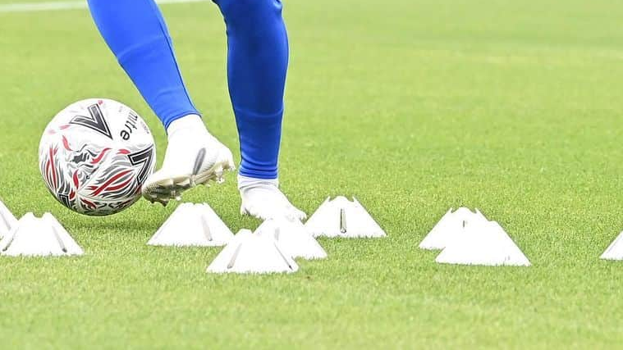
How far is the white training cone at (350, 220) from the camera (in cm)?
1182.8
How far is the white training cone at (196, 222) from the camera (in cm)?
1152.3
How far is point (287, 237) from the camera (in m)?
11.19
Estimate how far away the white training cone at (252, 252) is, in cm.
1067.2
